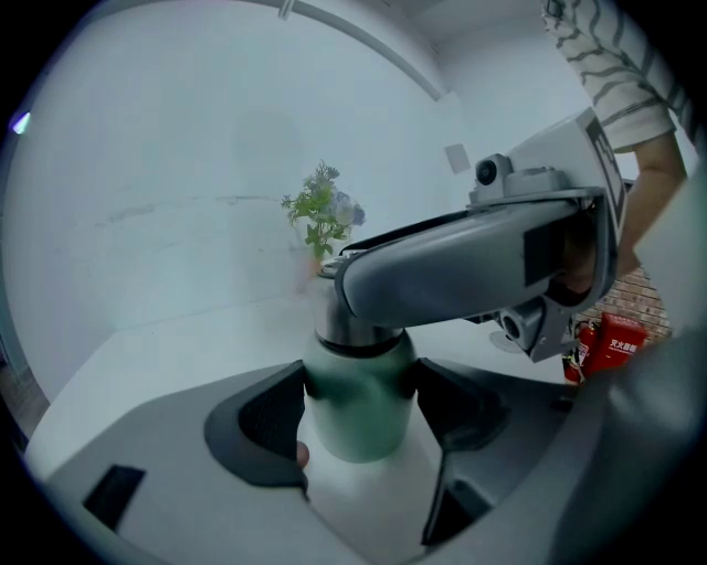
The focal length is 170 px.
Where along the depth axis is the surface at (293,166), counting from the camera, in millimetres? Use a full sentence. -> The camera sees the surface at (293,166) at a depth of 425 millimetres.
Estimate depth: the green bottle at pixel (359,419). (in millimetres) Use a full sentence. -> The camera's distance to the green bottle at pixel (359,419) comes out to 88 millimetres.
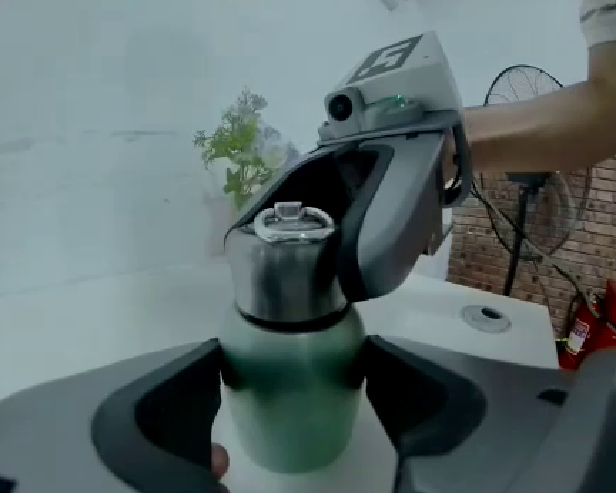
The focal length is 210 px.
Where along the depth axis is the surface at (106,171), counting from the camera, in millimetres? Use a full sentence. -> The camera sees the surface at (106,171) at a depth of 298 millimetres.
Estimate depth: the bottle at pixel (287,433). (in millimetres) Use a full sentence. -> The camera's distance to the bottle at pixel (287,433) comes out to 91 millimetres.
